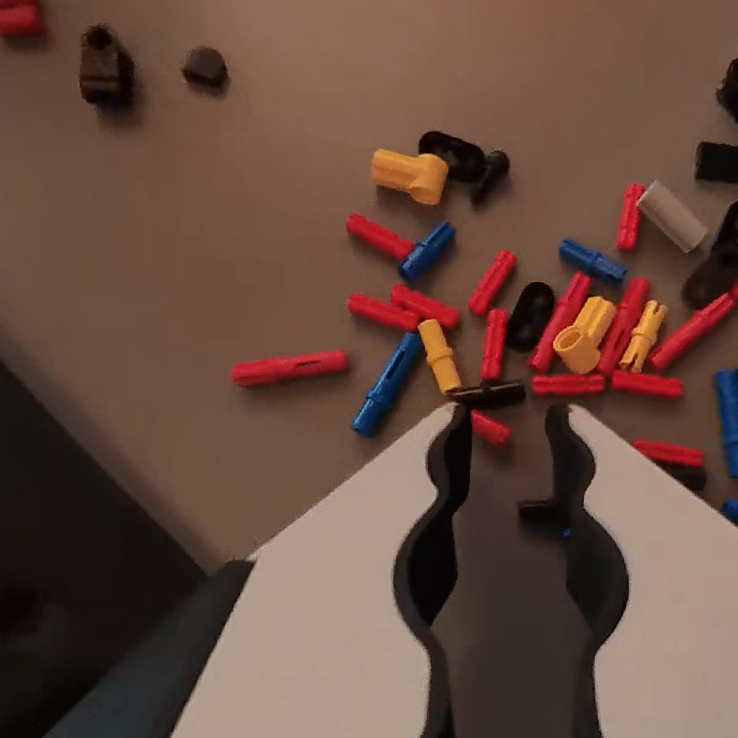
Out of the spot at pixel (63, 729) and the spot at pixel (111, 285), the one further from the camera is the spot at pixel (111, 285).
The estimated depth of the spot at pixel (381, 129) from the camera is 18.7 cm.
Along the camera's viewing axis, the spot at pixel (673, 2) is 18.8 cm out.
The spot at pixel (527, 110) is at a depth of 18.4 cm.
The camera sees the spot at pixel (344, 26) at a depth of 19.6 cm.
The 3D distance between the spot at pixel (673, 2) and the spot at pixel (527, 110) comes to 4.7 cm.
The Euclidean distance from the spot at pixel (344, 26) to the spot at pixel (111, 285) measures 8.0 cm.
